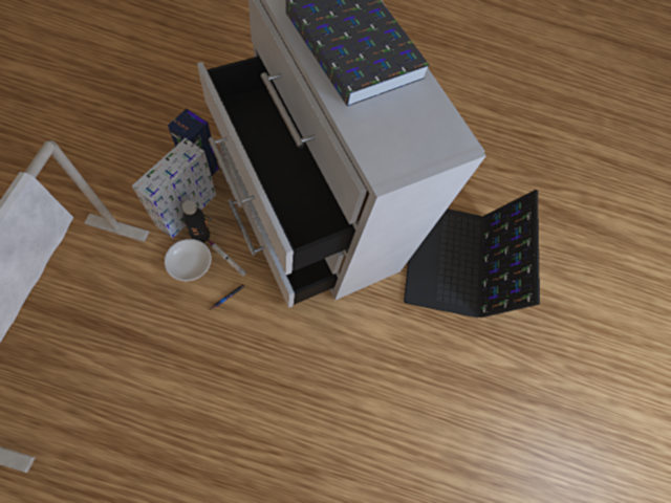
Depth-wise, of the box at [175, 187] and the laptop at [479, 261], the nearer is the box.
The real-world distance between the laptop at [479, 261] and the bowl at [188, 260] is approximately 78.4 centimetres.
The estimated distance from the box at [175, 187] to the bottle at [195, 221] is 9.2 centimetres.
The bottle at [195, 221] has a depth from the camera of 104.5 centimetres.
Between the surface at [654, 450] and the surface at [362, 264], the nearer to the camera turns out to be the surface at [362, 264].
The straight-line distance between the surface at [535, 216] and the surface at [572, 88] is 73.4 centimetres.
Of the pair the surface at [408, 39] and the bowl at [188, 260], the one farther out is the bowl at [188, 260].
